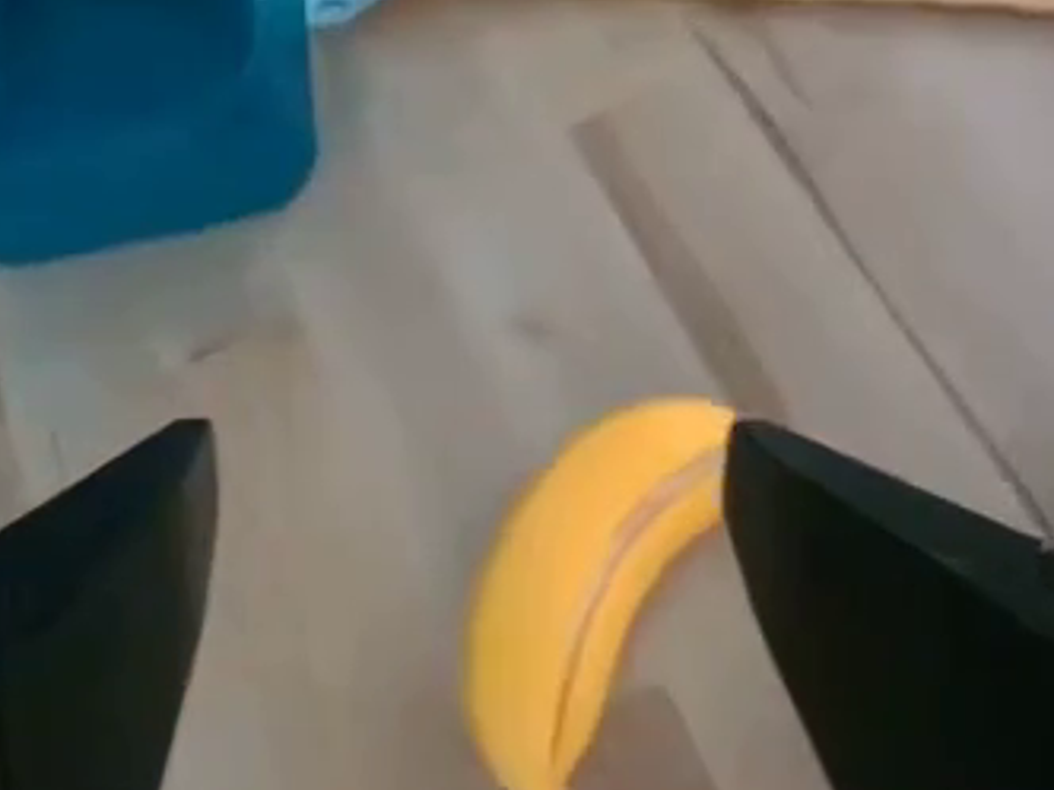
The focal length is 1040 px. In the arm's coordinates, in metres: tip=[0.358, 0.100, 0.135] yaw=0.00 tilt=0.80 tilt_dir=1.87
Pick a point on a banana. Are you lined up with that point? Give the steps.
Banana: at (576, 594)
Where the gripper would land, going straight down: (616, 585)
Offset right in the picture ≈ -0.008 m
Offset up in the picture ≈ -0.002 m
Picture right, in the arm's axes = (cos(yaw), sin(yaw)) = (cos(0.00), sin(0.00)) = (1.000, 0.000)
Picture up, in the arm's axes = (-sin(yaw), cos(yaw)) = (0.000, 1.000)
Move = offset right × picture right + offset up × picture up = -0.008 × (1.000, 0.000) + (-0.002) × (0.000, 1.000) = (-0.008, -0.002) m
Goal = tip + move = (0.358, 0.100) + (-0.008, -0.002) = (0.350, 0.098) m
Distance to move = √((-0.008)² + (-0.002)²) = 0.008 m
Lined up (within 0.02 m)? 0.008 < 0.02, so yes
